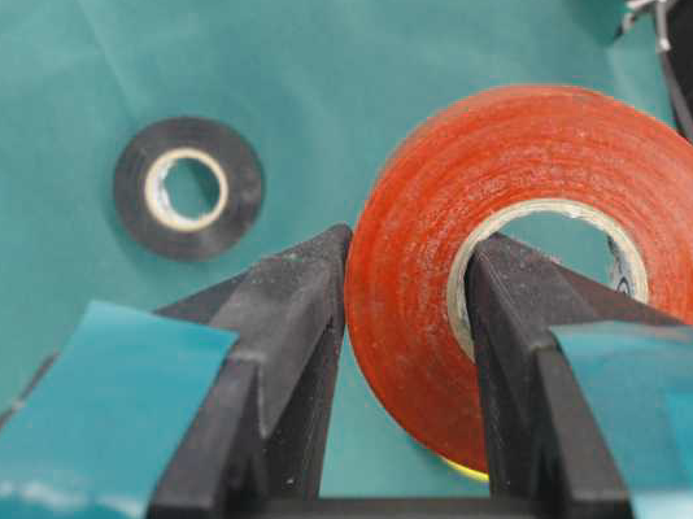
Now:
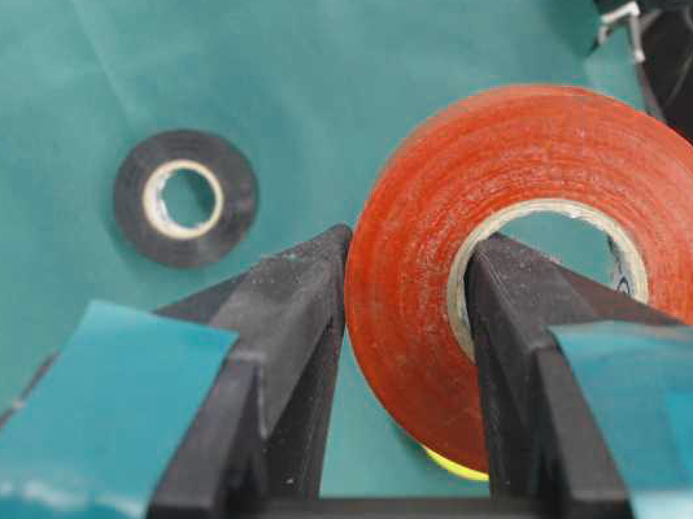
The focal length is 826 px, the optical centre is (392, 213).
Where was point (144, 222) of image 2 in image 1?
[145, 213]
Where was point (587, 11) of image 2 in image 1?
out of view
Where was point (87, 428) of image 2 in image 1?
on the gripper
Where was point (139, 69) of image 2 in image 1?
[142, 53]
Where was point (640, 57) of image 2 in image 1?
[665, 46]
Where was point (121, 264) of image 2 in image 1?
[121, 256]
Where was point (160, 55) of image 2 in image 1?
[163, 38]
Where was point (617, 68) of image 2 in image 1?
[640, 57]
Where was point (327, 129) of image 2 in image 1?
[337, 118]
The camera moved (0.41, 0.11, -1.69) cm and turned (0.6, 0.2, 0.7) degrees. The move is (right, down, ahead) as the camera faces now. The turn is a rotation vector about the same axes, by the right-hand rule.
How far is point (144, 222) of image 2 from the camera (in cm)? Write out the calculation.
Same point in image 1: (145, 213)
Lens distortion: small
Corrected for the turn = (145, 213) rotated by (-0.6, -0.2, -0.7) degrees = (142, 225)
Shift in y = 225 - 222 = 3 px, too small to triangulate
Depth by eye ≈ 40.1 cm
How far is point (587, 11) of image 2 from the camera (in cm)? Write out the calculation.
Same point in image 1: out of view, so can't triangulate
Depth by eye ≈ 40.1 cm
